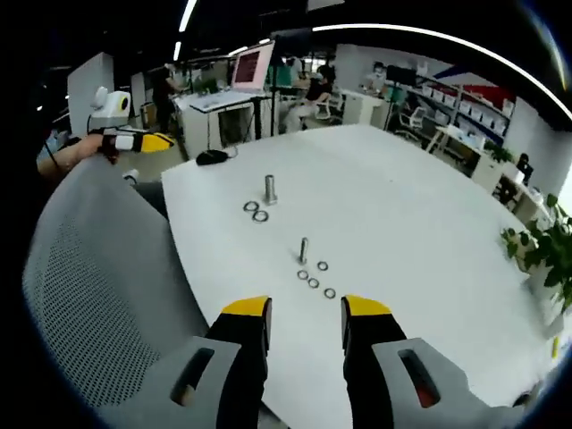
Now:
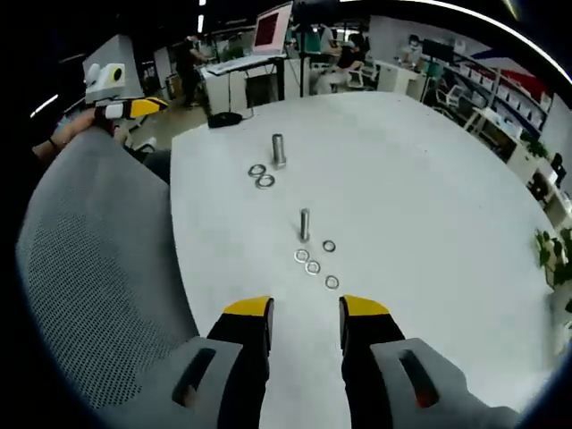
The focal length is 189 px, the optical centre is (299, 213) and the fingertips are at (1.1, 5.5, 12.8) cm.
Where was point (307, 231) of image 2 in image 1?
[305, 255]
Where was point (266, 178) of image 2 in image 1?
[261, 214]
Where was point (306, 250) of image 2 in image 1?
[305, 271]
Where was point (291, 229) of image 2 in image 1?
[290, 255]
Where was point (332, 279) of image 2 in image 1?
[330, 291]
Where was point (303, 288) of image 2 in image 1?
[304, 300]
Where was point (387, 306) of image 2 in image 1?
[388, 306]
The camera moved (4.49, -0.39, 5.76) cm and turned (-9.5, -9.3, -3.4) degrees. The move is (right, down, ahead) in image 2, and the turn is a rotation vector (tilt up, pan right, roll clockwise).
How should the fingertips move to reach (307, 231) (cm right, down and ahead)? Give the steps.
Same point in image 1: (305, 255)
Lens distortion: small
Without the rotation = (305, 255) rotated by (9.5, 9.3, 3.4) degrees = (334, 225)
Disparity in x = 334 - 307 = 27 px
Pixels from centre = 334 - 299 = 35 px
Depth = (focal length · move right - pixels from centre · move ahead) / disparity = (189 · 4.49 - 35 · 5.76) / 27 = (848.61 - 201.6) / 27 = 647.01 / 27 = 24.0 cm
Right of the camera = (x - centre x) · depth / focal length = (307 - 299) · 24.0 / 189 = 1.0 cm
Down from the camera = (y - centre y) · depth / focal length = (231 - 213) · 24.0 / 189 = 2.3 cm
From the fingertips = (right, down, depth) - fingertips = (1.0, 2.3, 24.0) - (1.1, 5.5, 12.8) = (-0.1, -3.2, 11.2) cm
Is that point where the fingertips would close? no
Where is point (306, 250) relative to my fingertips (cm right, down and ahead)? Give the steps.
Same point in image 1: (305, 271)
Lens distortion: small
Without the rotation = (305, 271) rotated by (9.5, 9.3, 3.4) degrees = (333, 240)
Disparity in x = 333 - 306 = 27 px
Pixels from centre = 333 - 299 = 34 px
Depth = (focal length · move right - pixels from centre · move ahead) / disparity = (189 · 4.49 - 34 · 5.76) / 27 = (848.61 - 195.84) / 27 = 652.77 / 27 = 24.2 cm
Right of the camera ≈ 0.9 cm
Down from the camera ≈ 4.9 cm
From the fingertips = (right, down, depth) - fingertips = (0.9, 4.9, 24.2) - (1.1, 5.5, 12.8) = (-0.2, -0.6, 11.4) cm
Is that point where the fingertips would close? no
